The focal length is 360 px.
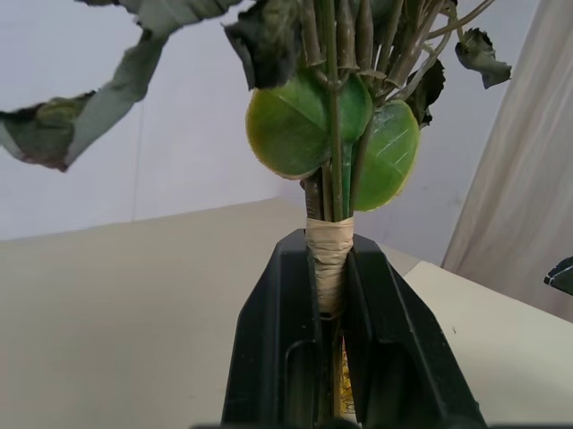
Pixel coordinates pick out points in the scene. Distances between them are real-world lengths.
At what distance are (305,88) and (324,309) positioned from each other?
47 mm

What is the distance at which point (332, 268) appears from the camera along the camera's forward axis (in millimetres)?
79

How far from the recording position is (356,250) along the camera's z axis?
81 mm

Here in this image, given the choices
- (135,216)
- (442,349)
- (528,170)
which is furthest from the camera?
(528,170)

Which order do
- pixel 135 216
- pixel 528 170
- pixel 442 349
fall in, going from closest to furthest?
pixel 442 349
pixel 135 216
pixel 528 170

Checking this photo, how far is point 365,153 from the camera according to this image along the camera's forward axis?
0.250 feet

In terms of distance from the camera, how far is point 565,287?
0.685ft

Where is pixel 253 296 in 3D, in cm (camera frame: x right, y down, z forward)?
(-0.6, 1.5, 6.8)

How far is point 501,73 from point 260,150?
0.064 m

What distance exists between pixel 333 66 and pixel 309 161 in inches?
0.75

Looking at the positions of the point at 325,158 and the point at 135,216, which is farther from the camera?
the point at 135,216

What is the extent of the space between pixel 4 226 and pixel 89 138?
48.6cm

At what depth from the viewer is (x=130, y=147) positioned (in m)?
0.542

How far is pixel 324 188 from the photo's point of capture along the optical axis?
76 millimetres

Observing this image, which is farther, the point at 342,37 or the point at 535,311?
the point at 535,311

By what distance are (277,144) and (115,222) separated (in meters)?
0.571

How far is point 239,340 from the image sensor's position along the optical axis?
62mm

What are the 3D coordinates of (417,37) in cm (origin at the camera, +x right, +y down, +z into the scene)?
(2.9, -3.9, 7.7)

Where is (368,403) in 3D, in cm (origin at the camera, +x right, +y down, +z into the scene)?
(1.6, 3.6, 6.7)

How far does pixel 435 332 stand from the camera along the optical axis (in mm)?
63

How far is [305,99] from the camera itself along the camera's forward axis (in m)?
0.070
